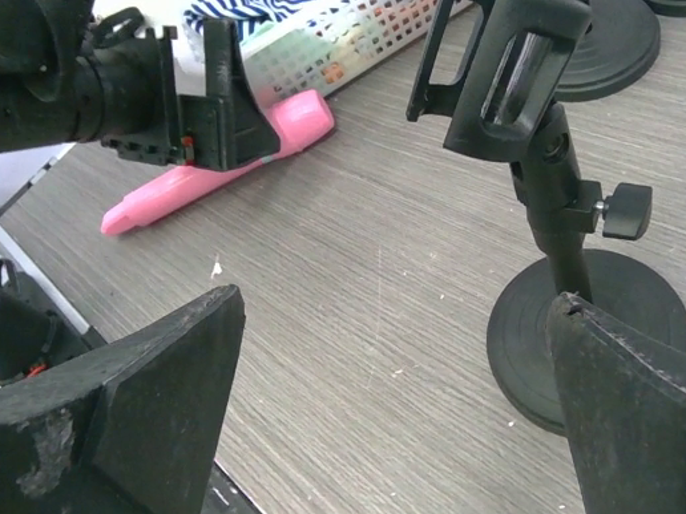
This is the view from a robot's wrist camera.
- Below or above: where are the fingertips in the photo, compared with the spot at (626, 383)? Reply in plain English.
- The fingertips appear above the spot at (626, 383) in the photo.
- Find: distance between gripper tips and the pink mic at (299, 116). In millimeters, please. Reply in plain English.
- It measures 356 millimeters.
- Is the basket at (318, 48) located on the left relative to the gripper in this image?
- yes
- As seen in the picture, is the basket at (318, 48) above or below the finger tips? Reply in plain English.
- The basket at (318, 48) appears above the finger tips in the picture.
